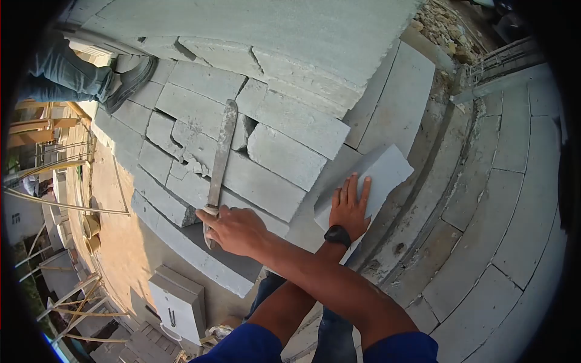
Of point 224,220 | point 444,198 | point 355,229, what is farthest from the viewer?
point 444,198

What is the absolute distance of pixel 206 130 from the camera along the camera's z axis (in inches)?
18.70

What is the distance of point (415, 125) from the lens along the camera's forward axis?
0.58 m

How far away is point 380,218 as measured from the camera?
83.0cm

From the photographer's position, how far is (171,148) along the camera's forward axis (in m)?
0.49

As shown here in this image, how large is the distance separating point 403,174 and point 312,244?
16.09 inches

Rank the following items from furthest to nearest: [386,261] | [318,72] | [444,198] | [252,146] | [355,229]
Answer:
[386,261]
[444,198]
[252,146]
[355,229]
[318,72]

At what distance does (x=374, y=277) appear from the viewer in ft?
2.72

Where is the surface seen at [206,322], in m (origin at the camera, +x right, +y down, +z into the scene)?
(-0.691, 1.130, 1.104)

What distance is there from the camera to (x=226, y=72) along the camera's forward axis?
0.44 metres

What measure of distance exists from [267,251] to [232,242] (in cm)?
7.0

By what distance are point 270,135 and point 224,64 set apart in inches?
10.35

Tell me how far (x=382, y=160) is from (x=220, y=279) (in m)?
0.62

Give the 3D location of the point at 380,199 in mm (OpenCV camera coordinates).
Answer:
(236, 38, 450)

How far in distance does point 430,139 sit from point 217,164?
0.99 metres

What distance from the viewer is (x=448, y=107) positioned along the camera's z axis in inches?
27.07

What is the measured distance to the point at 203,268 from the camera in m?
0.54

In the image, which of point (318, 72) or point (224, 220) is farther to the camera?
point (224, 220)

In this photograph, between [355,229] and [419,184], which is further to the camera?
[419,184]

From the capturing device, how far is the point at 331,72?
0.24 metres

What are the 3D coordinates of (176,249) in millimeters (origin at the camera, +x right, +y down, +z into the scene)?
(-408, 228, 544)

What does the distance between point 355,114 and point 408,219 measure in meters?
0.56

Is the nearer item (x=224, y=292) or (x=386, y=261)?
(x=386, y=261)
